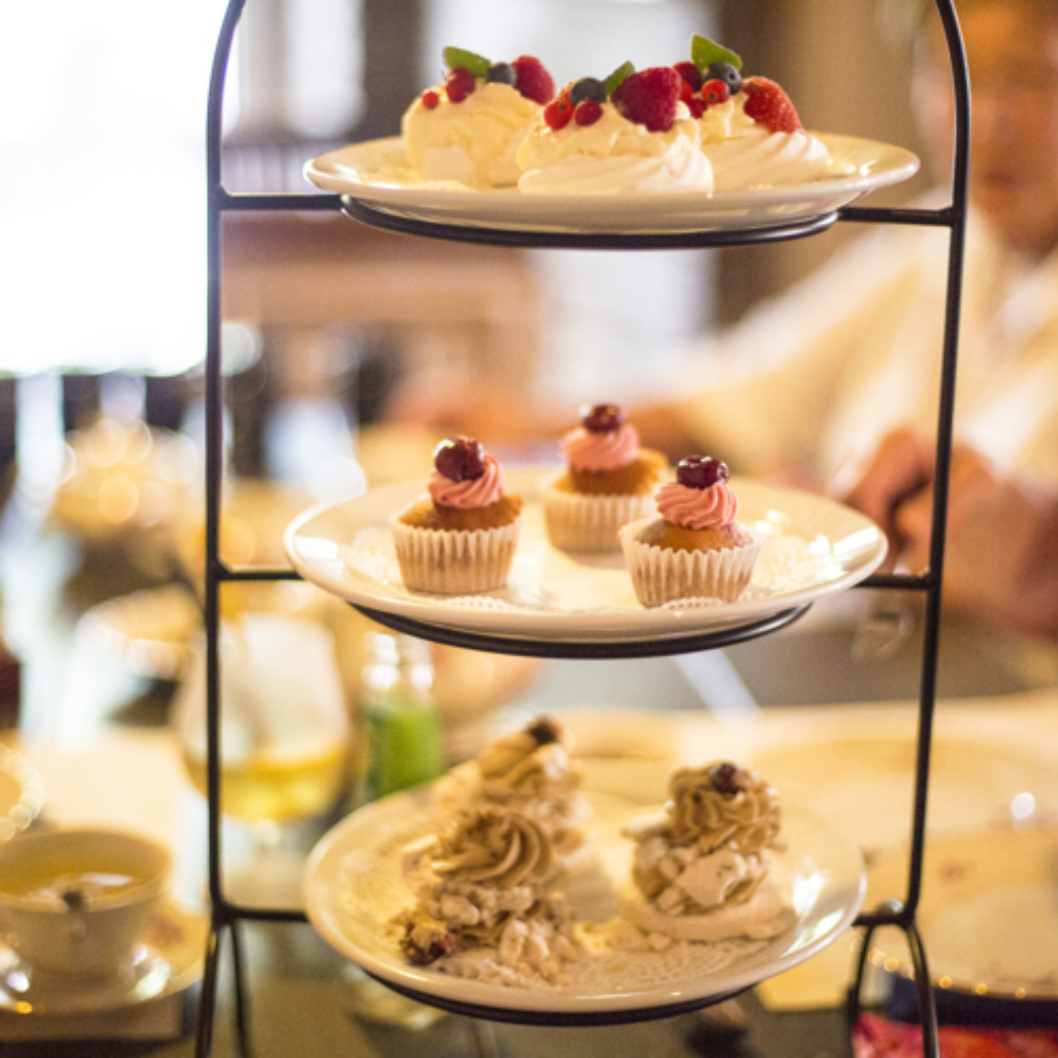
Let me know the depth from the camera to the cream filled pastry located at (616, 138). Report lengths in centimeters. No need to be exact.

Roughly 71 centimeters from the viewpoint.

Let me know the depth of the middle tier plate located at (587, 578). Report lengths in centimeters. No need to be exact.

Roughly 79 centimeters from the viewpoint.

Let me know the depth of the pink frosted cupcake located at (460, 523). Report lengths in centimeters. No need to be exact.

Roughly 76 centimeters from the viewpoint.

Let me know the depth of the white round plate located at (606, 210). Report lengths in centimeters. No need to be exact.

Roughly 67 centimeters from the viewpoint.

